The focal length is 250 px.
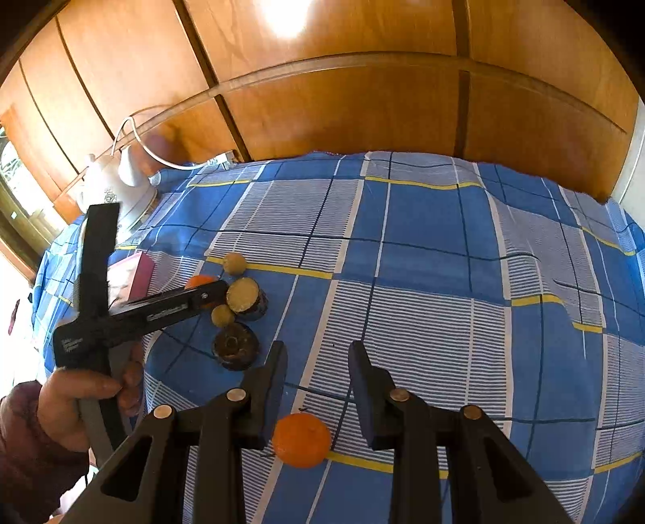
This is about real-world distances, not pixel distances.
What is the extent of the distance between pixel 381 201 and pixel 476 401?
0.23 metres

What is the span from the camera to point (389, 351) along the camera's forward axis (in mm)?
189

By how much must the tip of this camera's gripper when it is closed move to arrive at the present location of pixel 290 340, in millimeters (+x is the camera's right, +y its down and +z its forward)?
(-24, 15, 84)

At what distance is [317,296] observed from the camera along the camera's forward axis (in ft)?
0.76

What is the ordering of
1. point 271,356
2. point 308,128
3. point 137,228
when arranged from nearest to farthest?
point 271,356 < point 308,128 < point 137,228

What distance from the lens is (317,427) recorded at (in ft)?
0.47

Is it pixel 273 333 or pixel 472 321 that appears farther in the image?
pixel 273 333

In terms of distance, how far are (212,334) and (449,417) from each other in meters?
0.23

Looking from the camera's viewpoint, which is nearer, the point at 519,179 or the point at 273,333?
the point at 273,333

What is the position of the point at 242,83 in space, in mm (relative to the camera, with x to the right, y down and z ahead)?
(-121, -320, 290)

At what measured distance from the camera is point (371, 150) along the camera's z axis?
35.6 cm

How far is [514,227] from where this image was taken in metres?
0.20

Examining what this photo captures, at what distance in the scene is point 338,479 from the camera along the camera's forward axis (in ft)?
0.46

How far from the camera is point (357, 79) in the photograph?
0.843ft

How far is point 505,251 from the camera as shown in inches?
7.73

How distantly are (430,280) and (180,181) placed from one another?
0.52 metres

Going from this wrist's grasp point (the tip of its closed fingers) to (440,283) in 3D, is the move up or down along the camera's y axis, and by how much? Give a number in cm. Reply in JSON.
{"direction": "up", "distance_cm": 3.5}

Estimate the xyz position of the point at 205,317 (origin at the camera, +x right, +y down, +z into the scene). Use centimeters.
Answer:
(-11.9, 3.8, 24.4)

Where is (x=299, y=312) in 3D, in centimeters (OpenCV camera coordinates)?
(-1.6, 2.8, 22.6)

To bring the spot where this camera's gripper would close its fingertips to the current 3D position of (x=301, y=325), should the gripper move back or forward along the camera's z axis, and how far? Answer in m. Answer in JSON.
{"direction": "forward", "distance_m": 0.089}

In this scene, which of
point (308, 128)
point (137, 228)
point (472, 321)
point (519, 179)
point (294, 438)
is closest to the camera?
point (294, 438)

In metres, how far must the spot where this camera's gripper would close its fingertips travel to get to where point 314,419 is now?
0.06

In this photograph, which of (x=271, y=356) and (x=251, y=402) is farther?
(x=271, y=356)

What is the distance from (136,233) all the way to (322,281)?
396 millimetres

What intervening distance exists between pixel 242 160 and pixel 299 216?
0.25 m

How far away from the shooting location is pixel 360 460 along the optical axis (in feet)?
0.48

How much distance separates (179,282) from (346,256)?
0.21 meters
